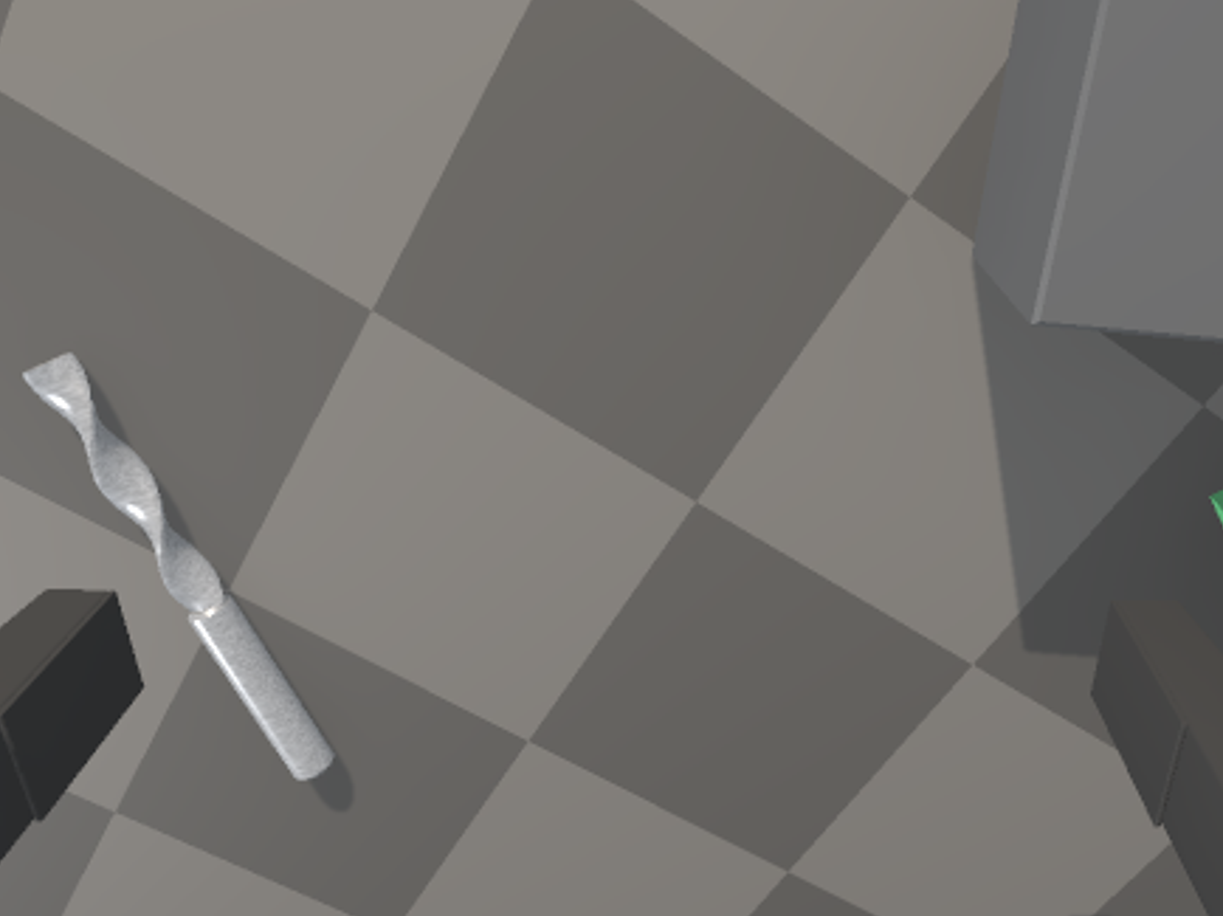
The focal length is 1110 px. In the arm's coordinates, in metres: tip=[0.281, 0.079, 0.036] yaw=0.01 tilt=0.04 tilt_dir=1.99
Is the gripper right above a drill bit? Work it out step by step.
Drill bit: at (187, 573)
Going straight down, the gripper lands at: (655, 456)
Error right in the picture: about -0.072 m
Error up in the picture: about -0.018 m
Picture right, in the arm's axes = (cos(yaw), sin(yaw)) = (cos(0.01), sin(0.01)) = (1.000, 0.010)
Picture up, in the arm's axes = (-sin(yaw), cos(yaw)) = (-0.010, 1.000)
Move = error right * picture right + error up * picture up = -0.072 * (1.000, 0.010) + (-0.018) * (-0.010, 1.000) = (-0.072, -0.019) m
Target = tip + move = (0.281, 0.079) + (-0.072, -0.019) = (0.209, 0.060) m
Length of the move = sqrt((-0.072)^2 + (-0.019)^2) = 0.074 m
Lined up (within 0.02 m)? 0.074 >= 0.02, so no
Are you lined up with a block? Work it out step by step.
Block: at (1210, 145)
Going straight down, the gripper lands at: (655, 456)
Error right in the picture: about 0.060 m
Error up in the picture: about 0.050 m
Picture right, in the arm's axes = (cos(yaw), sin(yaw)) = (cos(0.01), sin(0.01)) = (1.000, 0.010)
Picture up, in the arm's axes = (-sin(yaw), cos(yaw)) = (-0.010, 1.000)
Move = error right * picture right + error up * picture up = 0.060 * (1.000, 0.010) + 0.050 * (-0.010, 1.000) = (0.059, 0.051) m
Target = tip + move = (0.281, 0.079) + (0.059, 0.051) = (0.340, 0.130) m
Length of the move = sqrt(0.059^2 + 0.051^2) = 0.078 m
Lined up (within 0.02 m)? 0.078 >= 0.02, so no
